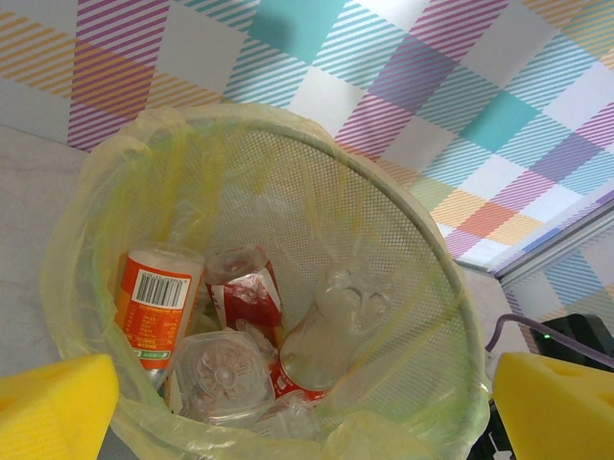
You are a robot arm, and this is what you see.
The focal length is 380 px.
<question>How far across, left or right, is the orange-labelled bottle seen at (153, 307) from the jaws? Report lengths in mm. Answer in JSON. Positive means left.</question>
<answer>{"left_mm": 104}</answer>
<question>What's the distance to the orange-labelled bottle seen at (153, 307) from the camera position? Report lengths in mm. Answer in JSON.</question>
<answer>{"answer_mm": 264}</answer>
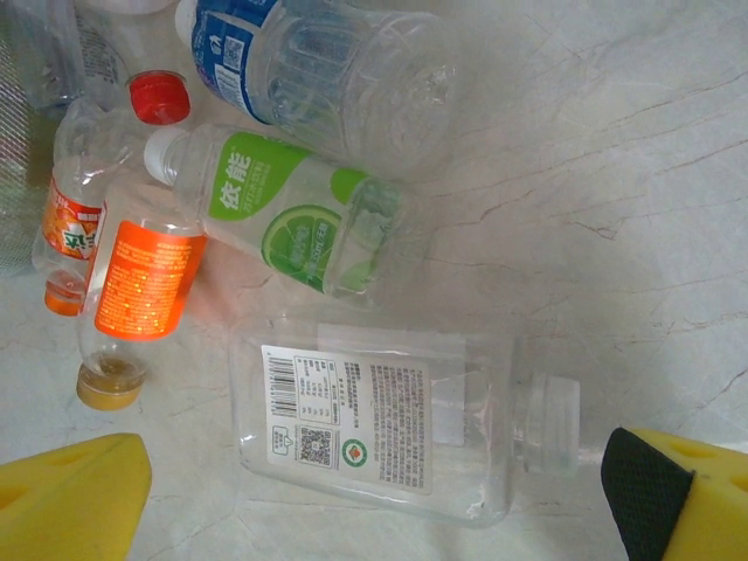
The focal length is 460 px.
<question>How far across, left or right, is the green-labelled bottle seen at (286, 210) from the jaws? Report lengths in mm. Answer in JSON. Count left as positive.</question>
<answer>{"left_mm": 38}</answer>
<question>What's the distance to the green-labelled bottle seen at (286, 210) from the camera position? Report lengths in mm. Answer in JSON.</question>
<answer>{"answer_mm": 201}</answer>
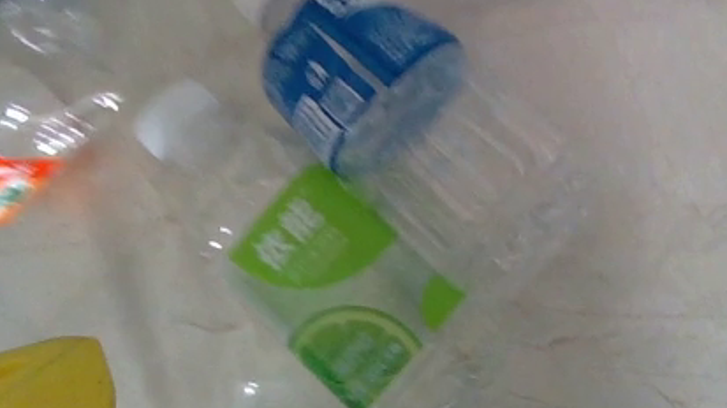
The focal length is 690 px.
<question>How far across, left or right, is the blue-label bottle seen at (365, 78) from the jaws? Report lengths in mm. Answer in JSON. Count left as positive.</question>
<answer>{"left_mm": 28}</answer>
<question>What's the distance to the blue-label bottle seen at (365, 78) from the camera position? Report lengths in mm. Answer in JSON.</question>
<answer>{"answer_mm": 231}</answer>
